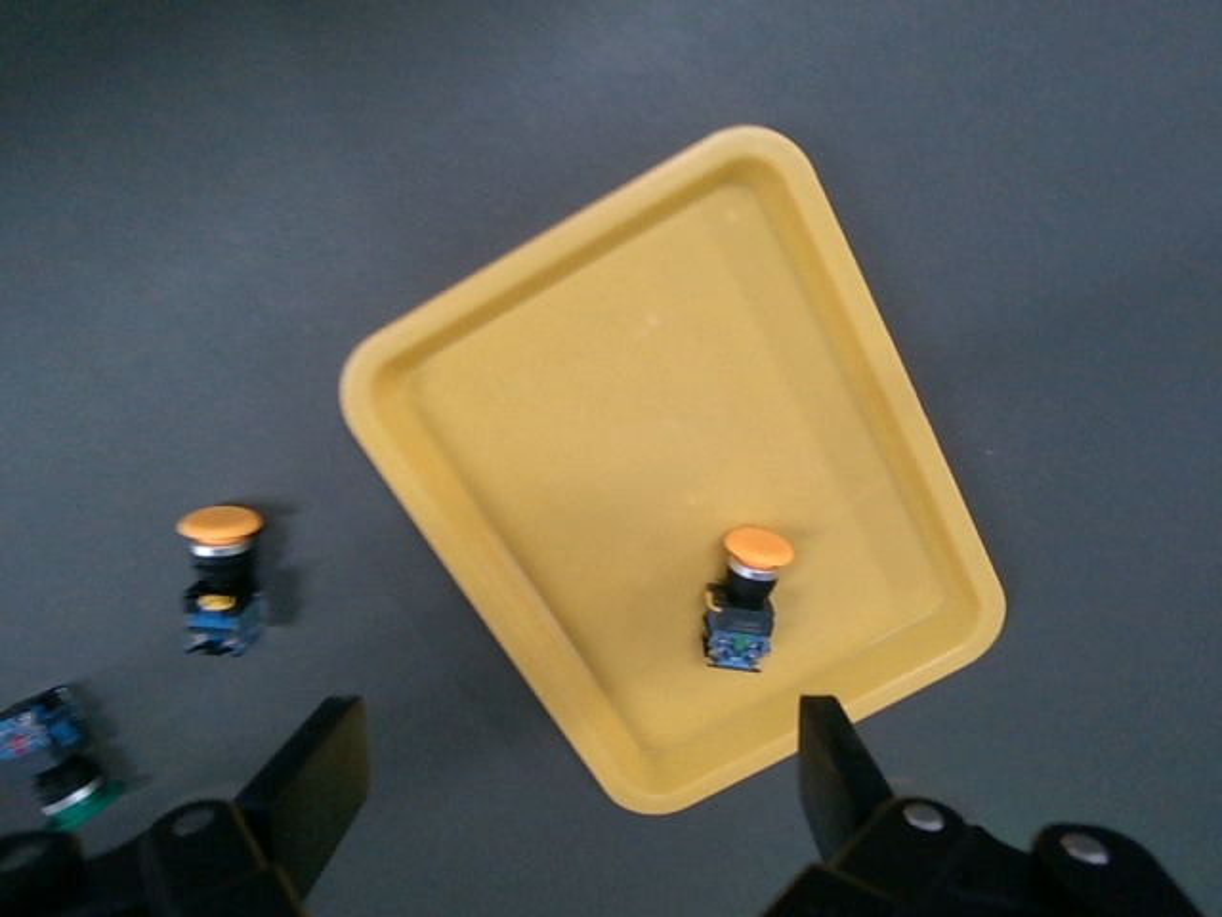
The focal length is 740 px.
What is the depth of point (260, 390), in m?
0.403
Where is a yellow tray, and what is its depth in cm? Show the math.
Location: (673, 373)
Edges: (475, 607), (900, 365)
Size in pixels = √((900 − 475)² + (607 − 365)²) = 489 px
Physical size ≈ 26.3 cm
Depth = focal length × physical size ÷ size in pixels = 740 × 26.3 ÷ 489 = 39.8 cm
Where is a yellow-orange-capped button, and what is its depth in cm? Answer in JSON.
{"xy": [214, 526], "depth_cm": 39.7}
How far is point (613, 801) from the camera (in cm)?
48.9
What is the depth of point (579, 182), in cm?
38.0
